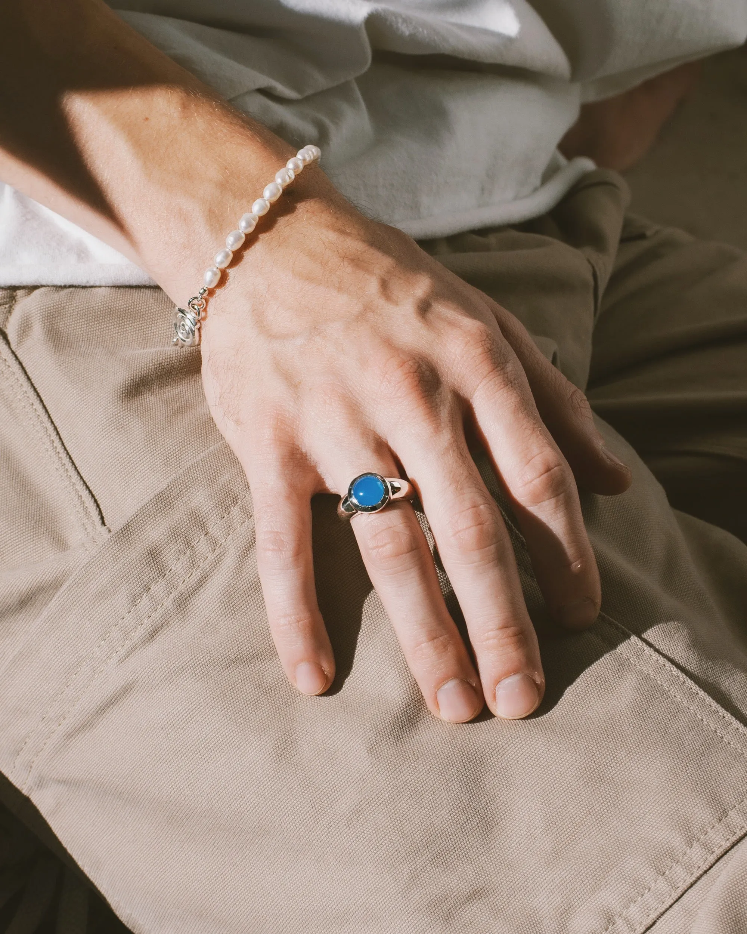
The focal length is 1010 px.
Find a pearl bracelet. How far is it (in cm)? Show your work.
Position in the image: (235, 244)
Edges: (172, 343), (310, 145)
Apparent span = sqrt((310 - 172)^2 + (343 - 145)^2) = 241 px
Physical span: about 7.3 cm
Depth = focal length * physical span / apparent span = 1010 * 7.3 / 241 = 30.6 cm
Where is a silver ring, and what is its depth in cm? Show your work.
Position in the image: (372, 494)
Edges: (337, 504), (410, 483)
Apparent span = sqrt((410 - 337)^2 + (504 - 483)^2) = 76 px
Physical span: about 2.1 cm
Depth = focal length * physical span / apparent span = 1010 * 2.1 / 76 = 27.9 cm
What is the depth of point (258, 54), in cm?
34.2
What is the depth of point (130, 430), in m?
0.297
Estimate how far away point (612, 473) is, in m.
0.299
